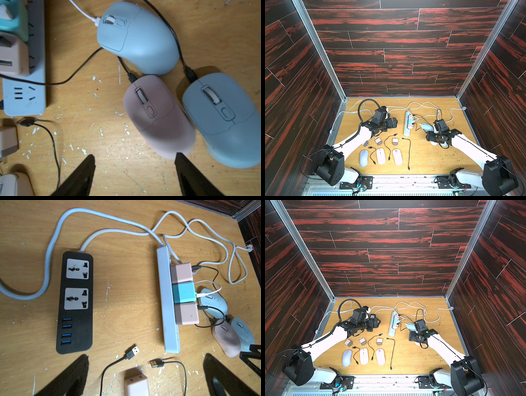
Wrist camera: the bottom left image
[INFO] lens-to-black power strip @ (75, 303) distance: 18 centimetres
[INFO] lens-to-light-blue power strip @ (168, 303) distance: 24 centimetres
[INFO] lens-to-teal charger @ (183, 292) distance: 24 centimetres
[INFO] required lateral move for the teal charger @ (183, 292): right
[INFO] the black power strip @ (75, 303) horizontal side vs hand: left
